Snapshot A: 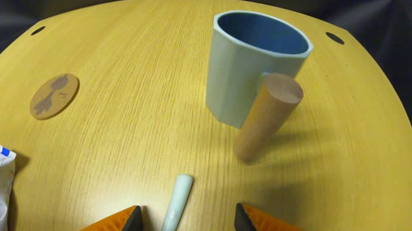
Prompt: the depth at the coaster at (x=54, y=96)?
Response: ~184 mm

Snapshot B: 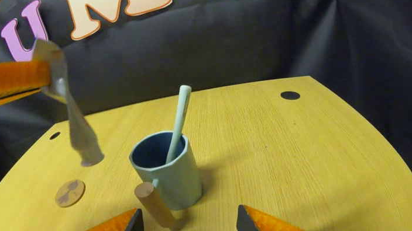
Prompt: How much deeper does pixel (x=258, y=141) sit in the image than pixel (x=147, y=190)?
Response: ~175 mm

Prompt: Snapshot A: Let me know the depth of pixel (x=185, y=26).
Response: ~296 mm

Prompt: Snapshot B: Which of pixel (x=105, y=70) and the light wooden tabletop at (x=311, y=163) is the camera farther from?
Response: Pixel (x=105, y=70)

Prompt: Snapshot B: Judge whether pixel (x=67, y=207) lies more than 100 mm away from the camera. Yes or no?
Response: Yes

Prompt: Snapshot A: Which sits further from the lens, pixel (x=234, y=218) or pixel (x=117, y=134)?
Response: Pixel (x=117, y=134)

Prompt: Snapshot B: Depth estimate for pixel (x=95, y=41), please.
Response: ~506 mm

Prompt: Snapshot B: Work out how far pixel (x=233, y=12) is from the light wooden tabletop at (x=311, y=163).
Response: ~504 mm

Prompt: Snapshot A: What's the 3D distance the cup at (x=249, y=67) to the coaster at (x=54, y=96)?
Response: ~234 mm

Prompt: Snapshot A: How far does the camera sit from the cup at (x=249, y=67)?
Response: ~116 mm

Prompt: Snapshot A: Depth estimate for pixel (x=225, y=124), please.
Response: ~183 mm

